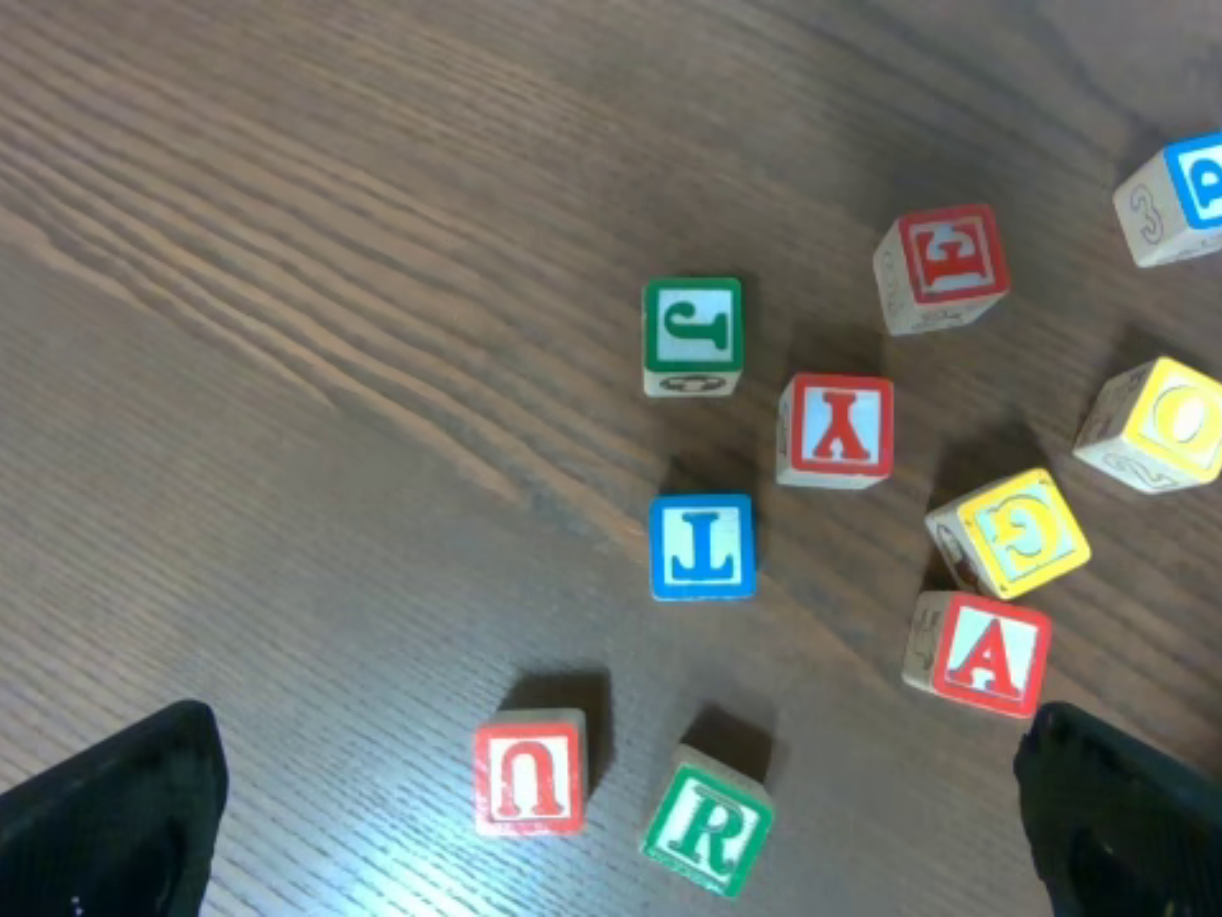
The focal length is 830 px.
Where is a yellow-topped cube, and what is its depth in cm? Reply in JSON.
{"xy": [1006, 533], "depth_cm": 23.9}
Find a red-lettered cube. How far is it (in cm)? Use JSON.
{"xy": [533, 739], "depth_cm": 23.5}
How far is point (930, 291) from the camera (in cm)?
25.1
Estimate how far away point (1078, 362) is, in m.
0.276
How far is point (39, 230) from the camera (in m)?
0.300
